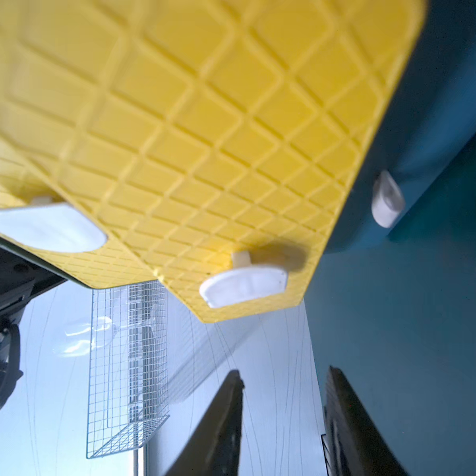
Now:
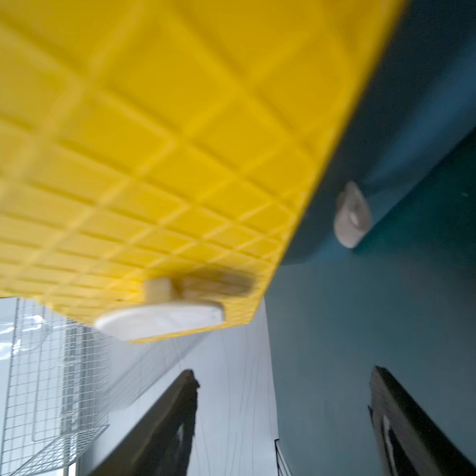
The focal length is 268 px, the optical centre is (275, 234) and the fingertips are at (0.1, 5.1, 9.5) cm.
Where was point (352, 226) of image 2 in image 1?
[388, 207]
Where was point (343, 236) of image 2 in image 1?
[379, 219]
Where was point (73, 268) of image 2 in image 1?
[190, 241]
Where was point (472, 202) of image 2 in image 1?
out of view
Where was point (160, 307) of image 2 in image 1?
[247, 269]
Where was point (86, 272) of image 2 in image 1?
[197, 245]
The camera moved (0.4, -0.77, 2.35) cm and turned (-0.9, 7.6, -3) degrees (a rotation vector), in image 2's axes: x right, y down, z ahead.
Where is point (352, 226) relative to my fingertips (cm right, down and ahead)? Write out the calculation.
In image 1: (388, 207)
Lens distortion: small, but non-square pixels can throw off triangulation
Depth by eye ≈ 10.6 cm
Right of the camera = (x − centre x) × depth / focal length = (352 − 275) × 10.6 / 268 = 3.0 cm
Down from the camera = (y − centre y) × depth / focal length = (226 − 234) × 10.6 / 268 = -0.3 cm
Offset = (right, down, depth) − fingertips = (3.0, -0.3, 10.6) − (0.1, 5.1, 9.5) = (2.9, -5.4, 1.1) cm
Between the fingers? no
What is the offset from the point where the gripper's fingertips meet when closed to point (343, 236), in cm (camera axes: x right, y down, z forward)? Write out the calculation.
In image 1: (379, 219)
Lens distortion: small, but non-square pixels can throw off triangulation
Depth by eye ≈ 11.0 cm
Right of the camera = (x − centre x) × depth / focal length = (343 − 275) × 11.0 / 268 = 2.8 cm
Down from the camera = (y − centre y) × depth / focal length = (236 − 234) × 11.0 / 268 = 0.1 cm
Offset = (right, down, depth) − fingertips = (2.8, 0.1, 11.0) − (0.1, 5.1, 9.5) = (2.7, -5.0, 1.5) cm
Between the fingers? no
